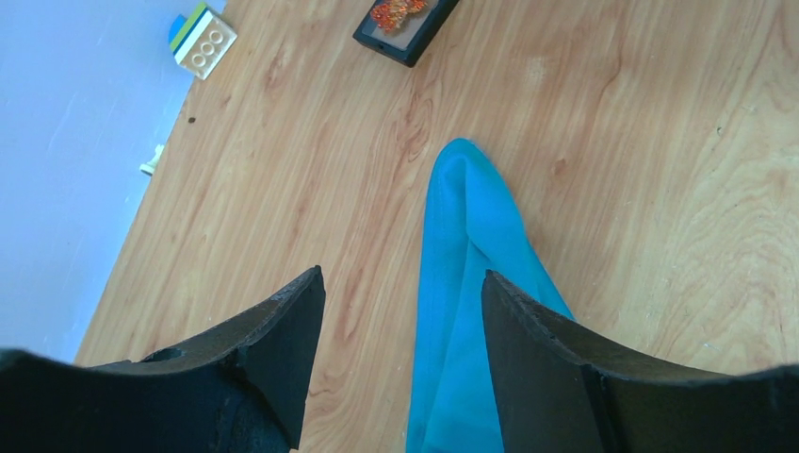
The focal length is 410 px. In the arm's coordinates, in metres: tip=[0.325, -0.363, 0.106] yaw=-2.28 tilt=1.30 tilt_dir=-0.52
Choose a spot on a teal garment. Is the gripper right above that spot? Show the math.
Teal garment: pixel (475, 243)
Where the gripper would land: (493, 311)
Offset right in the picture: about 0.002 m
Offset up in the picture: about 0.031 m
Picture right, in the arm's axes = (cos(yaw), sin(yaw)) = (cos(-2.28), sin(-2.28)) = (-0.651, -0.759)
Picture up, in the arm's axes = (-sin(yaw), cos(yaw)) = (0.759, -0.651)
Move = offset right * picture right + offset up * picture up = 0.002 * (-0.651, -0.759) + 0.031 * (0.759, -0.651) = (0.022, -0.022) m
New position = tip + move = (0.325, -0.363) + (0.022, -0.022) = (0.347, -0.385) m
Distance to move = sqrt(0.022^2 + (-0.022)^2) = 0.031 m
Lined up (within 0.02 m)? 0.031 >= 0.02, so no
